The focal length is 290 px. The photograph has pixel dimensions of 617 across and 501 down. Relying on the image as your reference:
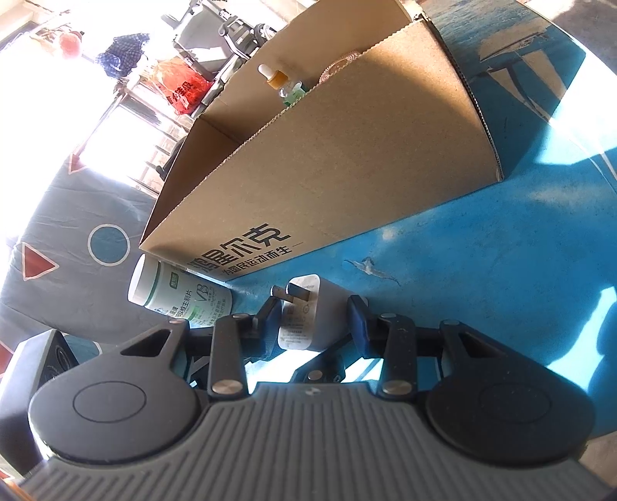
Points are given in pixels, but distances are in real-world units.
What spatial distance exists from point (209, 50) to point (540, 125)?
187.0 centimetres

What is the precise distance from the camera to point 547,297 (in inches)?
4.18

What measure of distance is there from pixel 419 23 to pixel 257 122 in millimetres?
337

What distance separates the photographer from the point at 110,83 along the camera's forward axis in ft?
4.141

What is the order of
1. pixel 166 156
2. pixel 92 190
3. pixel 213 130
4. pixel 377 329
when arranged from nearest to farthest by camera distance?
pixel 377 329 < pixel 213 130 < pixel 92 190 < pixel 166 156

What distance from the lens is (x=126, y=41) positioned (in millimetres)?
1055

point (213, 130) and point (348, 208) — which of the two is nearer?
point (348, 208)

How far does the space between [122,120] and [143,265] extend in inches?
69.98

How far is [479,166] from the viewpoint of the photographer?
0.459 ft

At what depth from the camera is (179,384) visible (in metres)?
0.054

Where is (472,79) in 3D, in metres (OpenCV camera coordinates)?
(0.137, -0.134, 0.193)

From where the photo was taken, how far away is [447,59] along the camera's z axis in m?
0.089

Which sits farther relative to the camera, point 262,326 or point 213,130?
point 213,130

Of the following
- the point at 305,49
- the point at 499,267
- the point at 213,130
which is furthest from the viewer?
the point at 213,130

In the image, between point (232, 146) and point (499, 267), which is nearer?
point (499, 267)

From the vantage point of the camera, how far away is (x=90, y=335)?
932mm

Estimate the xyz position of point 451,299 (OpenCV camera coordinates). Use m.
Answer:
(0.078, 0.036, 0.146)

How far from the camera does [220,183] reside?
0.553 ft

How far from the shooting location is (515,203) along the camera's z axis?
137 millimetres

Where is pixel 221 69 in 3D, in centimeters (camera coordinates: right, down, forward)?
(-57.2, -104.8, 153.3)

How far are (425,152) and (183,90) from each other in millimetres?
1470

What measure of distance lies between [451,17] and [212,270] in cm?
42.0

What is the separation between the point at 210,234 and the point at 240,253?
3.8 cm
